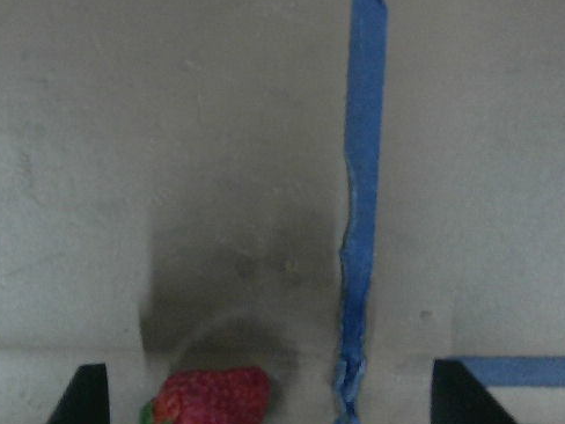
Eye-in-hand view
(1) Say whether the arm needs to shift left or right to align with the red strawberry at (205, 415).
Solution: Left.
